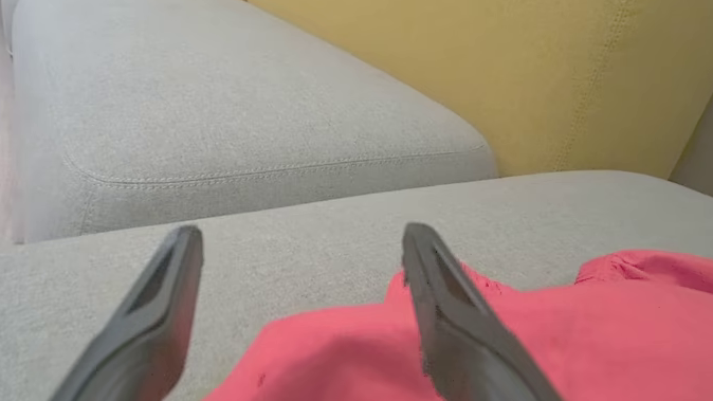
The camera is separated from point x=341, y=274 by 11.8 inches.
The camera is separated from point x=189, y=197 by 18.5 inches.
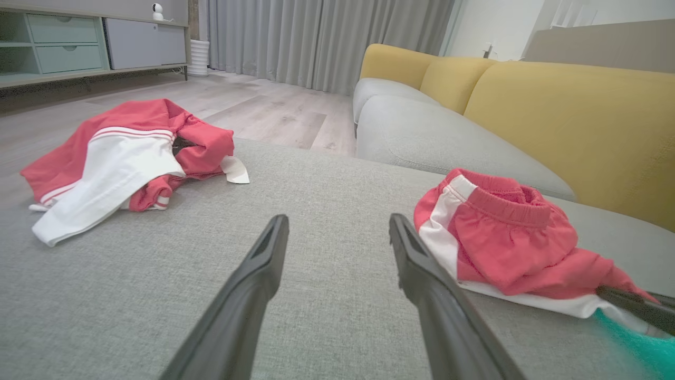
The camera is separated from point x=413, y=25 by 124.7 inches.
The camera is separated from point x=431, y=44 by 128.3 inches.
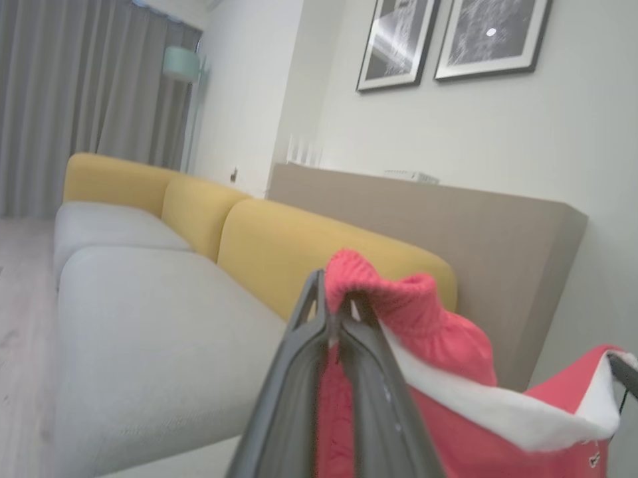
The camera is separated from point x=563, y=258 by 35.1 inches.
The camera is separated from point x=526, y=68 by 45.1 inches.
